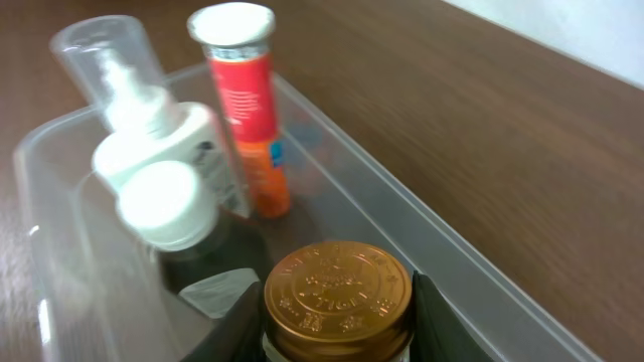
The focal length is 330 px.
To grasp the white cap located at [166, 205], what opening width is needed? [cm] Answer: 3.6
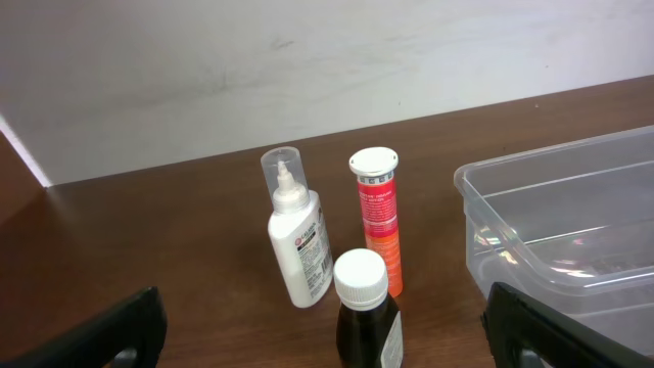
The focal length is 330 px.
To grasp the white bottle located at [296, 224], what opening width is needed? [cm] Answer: 4.7
